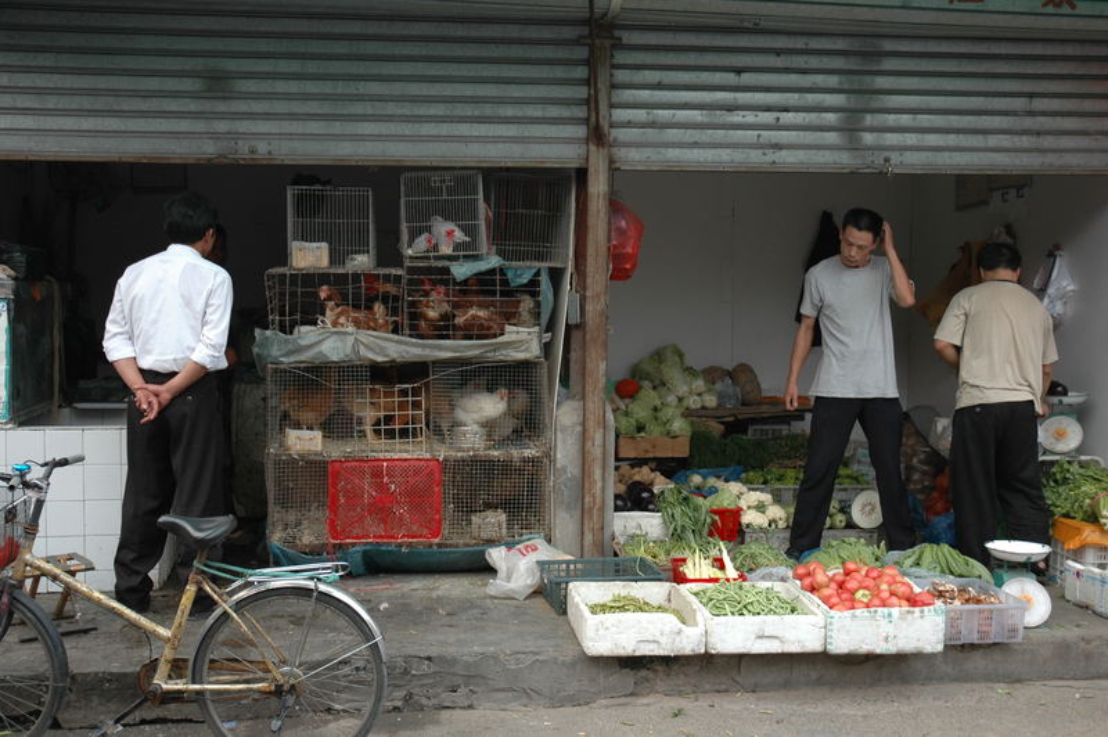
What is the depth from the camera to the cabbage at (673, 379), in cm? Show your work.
Edge pixels: (677, 364), (677, 395)
Physical size across the line of sight ≈ 28.0 cm
Size in pixels = 395 − 364 = 31 px
Focal length ≈ 1050 px
Depth = focal length × physical size ÷ size in pixels = 1050 × 28.0 ÷ 31 = 948.4 cm
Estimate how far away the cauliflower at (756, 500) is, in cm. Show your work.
Edge pixels: (739, 501), (774, 502)
Physical size across the line of sight ≈ 26.1 cm
Size in pixels = √((774 − 739)² + (502 − 501)²) = 35 px
Depth = focal length × physical size ÷ size in pixels = 1050 × 26.1 ÷ 35 = 783.0 cm
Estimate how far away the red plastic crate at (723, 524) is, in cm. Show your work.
Edge pixels: (726, 507), (726, 542)
Physical size across the line of sight ≈ 24.6 cm
Size in pixels = 542 − 507 = 35 px
Depth = focal length × physical size ÷ size in pixels = 1050 × 24.6 ÷ 35 = 738.0 cm
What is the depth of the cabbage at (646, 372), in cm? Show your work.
Edge pixels: (630, 371), (662, 371)
Physical size across the line of sight ≈ 28.8 cm
Size in pixels = 662 − 630 = 32 px
Depth = focal length × physical size ÷ size in pixels = 1050 × 28.8 ÷ 32 = 945.0 cm
